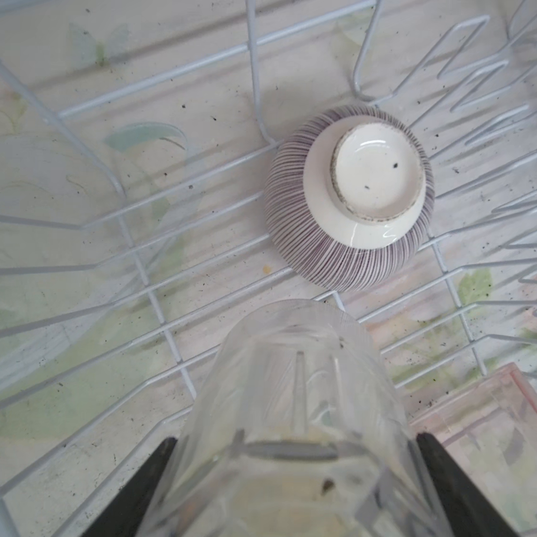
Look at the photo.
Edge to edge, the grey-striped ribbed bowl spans 10 centimetres.
